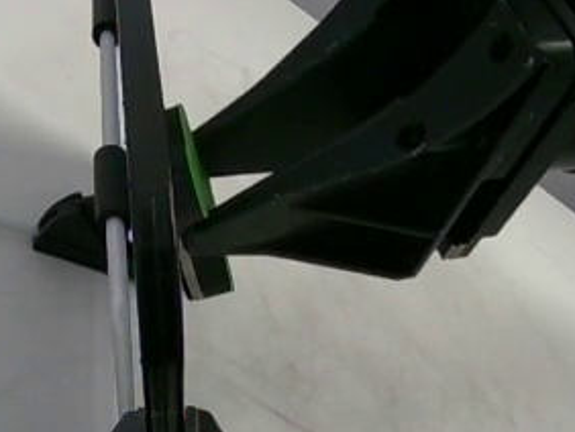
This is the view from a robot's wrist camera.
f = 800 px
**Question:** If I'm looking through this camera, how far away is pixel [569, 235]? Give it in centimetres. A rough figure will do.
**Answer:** 84 cm

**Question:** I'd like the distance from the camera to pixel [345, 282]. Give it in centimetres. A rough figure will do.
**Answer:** 52 cm

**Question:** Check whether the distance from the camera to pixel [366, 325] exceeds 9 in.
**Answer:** Yes

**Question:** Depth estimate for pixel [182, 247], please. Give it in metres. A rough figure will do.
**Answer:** 0.27 m

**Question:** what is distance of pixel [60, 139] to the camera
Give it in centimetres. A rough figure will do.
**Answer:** 44 cm

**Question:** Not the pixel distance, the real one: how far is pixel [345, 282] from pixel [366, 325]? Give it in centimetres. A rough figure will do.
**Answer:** 3 cm

